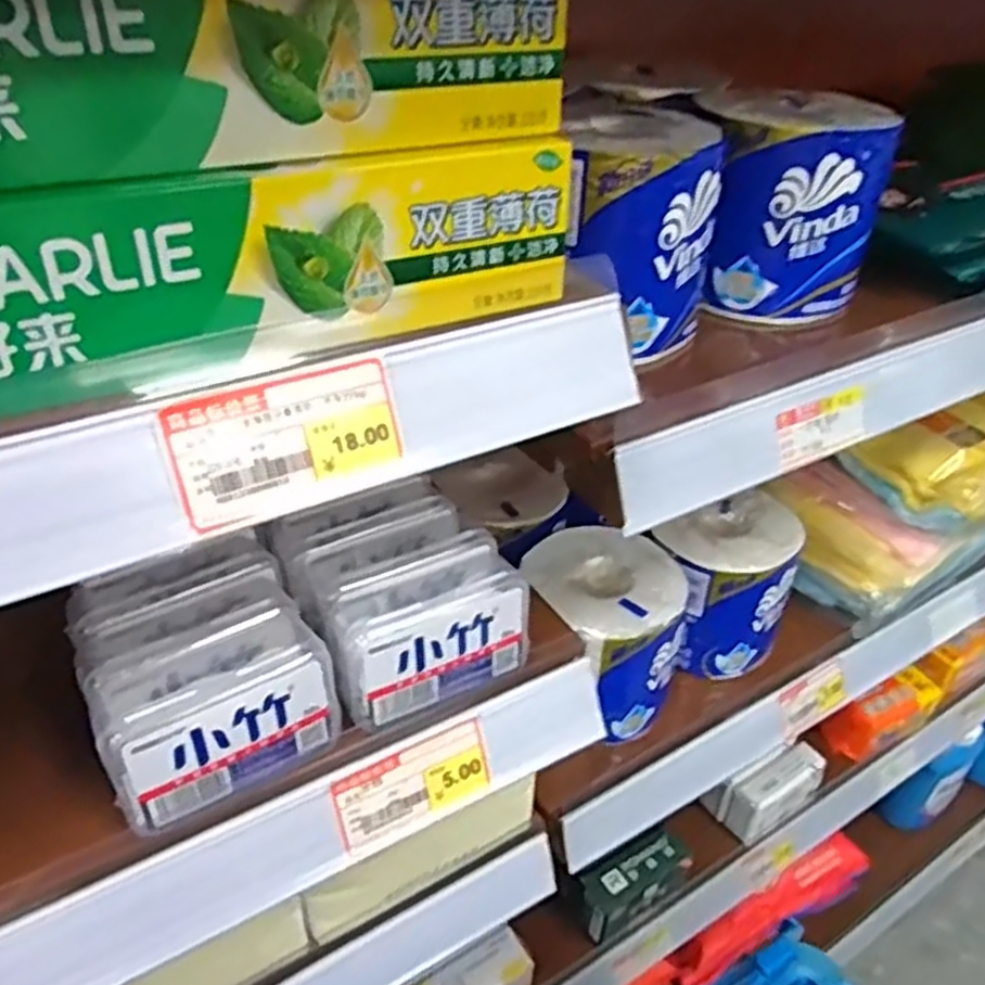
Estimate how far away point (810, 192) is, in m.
0.444
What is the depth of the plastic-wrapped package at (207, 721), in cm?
33.8
